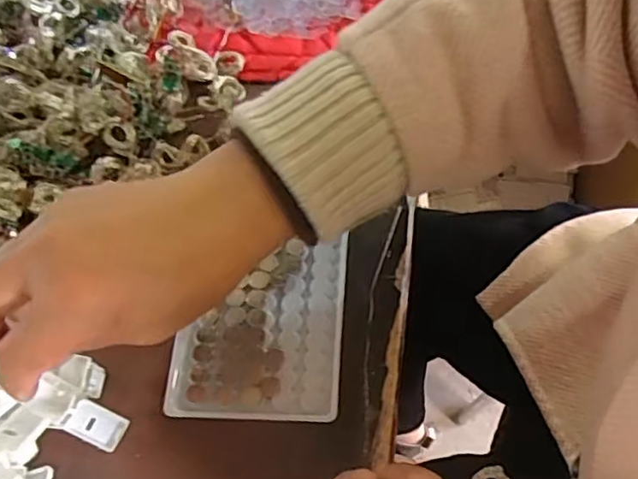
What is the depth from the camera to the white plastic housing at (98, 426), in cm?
32.3
